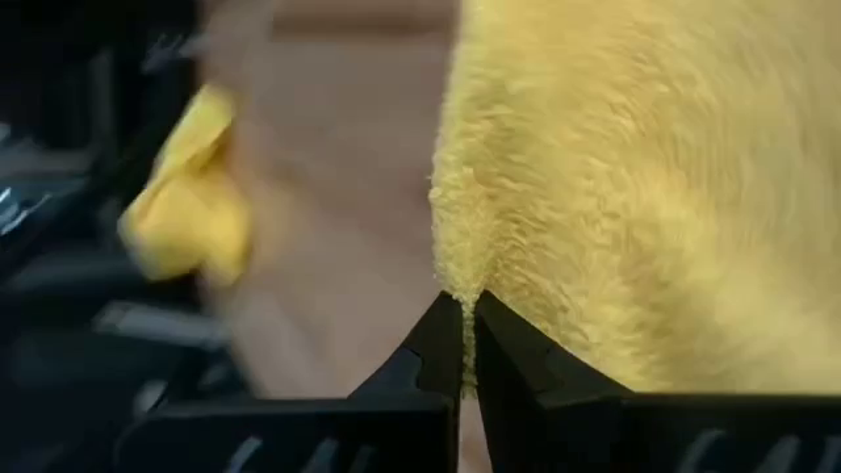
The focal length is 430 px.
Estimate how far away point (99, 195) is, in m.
0.47
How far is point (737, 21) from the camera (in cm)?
10.2
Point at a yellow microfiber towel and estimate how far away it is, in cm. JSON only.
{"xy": [185, 224], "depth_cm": 39.1}
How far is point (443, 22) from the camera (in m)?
0.18
